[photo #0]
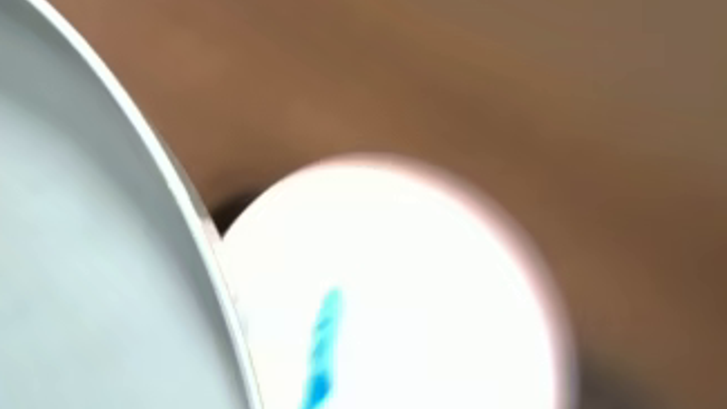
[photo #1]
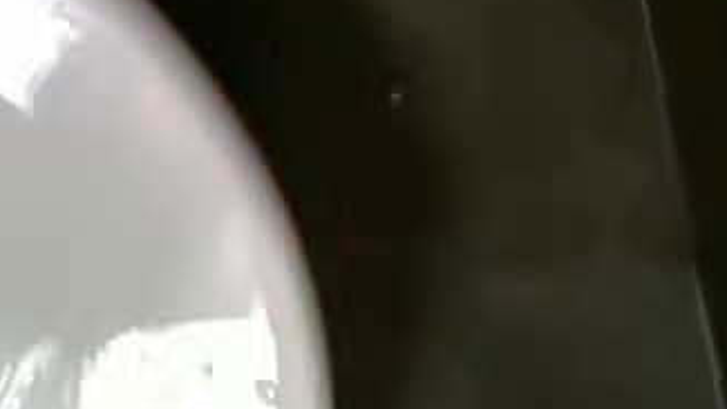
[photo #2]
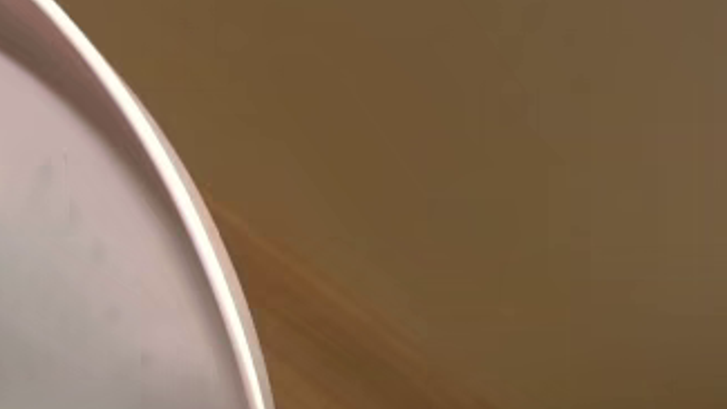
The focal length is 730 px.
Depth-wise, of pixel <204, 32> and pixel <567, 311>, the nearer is pixel <204, 32>.
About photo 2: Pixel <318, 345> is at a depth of 0.63 m.
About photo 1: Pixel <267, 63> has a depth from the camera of 0.12 m.
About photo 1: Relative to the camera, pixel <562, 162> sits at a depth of 0.12 m.
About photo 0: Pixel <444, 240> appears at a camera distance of 0.40 m.
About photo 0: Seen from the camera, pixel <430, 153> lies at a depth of 0.48 m.
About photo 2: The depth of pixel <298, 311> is 0.64 m.
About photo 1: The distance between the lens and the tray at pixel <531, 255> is 0.12 m.
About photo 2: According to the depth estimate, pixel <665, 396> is 0.71 m from the camera.
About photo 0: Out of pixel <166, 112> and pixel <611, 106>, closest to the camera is pixel <166, 112>.
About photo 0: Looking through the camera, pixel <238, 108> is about 0.42 m away.
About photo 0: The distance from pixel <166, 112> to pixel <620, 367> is 0.31 m.
